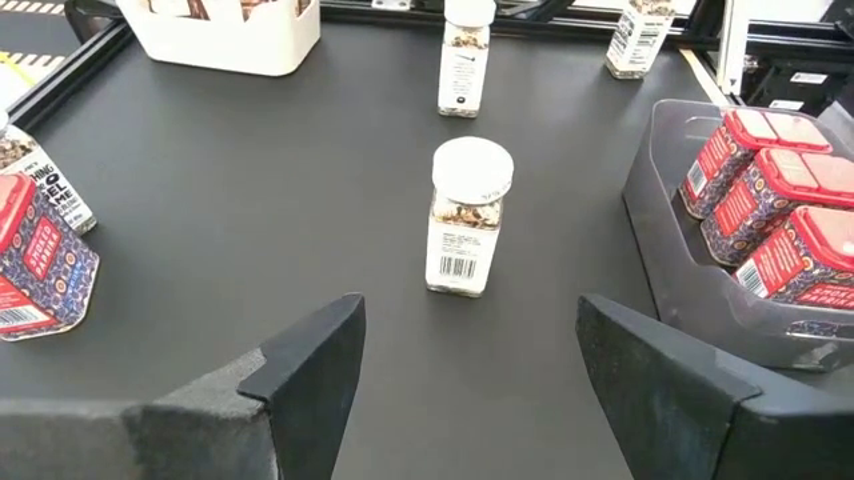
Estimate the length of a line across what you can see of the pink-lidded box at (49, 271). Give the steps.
Physical size ≈ 8.3 cm
Opposite edges: (49, 201), (49, 333)
Apparent size = 333 - 201 = 132 px
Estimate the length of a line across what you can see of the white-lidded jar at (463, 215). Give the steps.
Physical size ≈ 4.1 cm
Opposite edges: (430, 213), (500, 219)
Apparent size = sqrt((500 - 430)^2 + (219 - 213)^2) = 70 px
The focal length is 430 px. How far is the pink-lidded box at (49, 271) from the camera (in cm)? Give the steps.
Distance = focal length * physical size / apparent size = 430 * 8.3 / 132 = 27.0 cm
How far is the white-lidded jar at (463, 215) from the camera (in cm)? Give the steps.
Distance = focal length * physical size / apparent size = 430 * 4.1 / 70 = 25.2 cm
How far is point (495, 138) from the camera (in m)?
0.43
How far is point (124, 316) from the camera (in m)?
0.29
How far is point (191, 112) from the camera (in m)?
0.43
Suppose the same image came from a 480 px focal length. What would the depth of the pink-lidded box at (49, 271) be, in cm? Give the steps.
Distance = focal length * physical size / apparent size = 480 * 8.3 / 132 = 30.2 cm
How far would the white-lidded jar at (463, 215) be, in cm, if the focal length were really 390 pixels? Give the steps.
Distance = focal length * physical size / apparent size = 390 * 4.1 / 70 = 22.8 cm
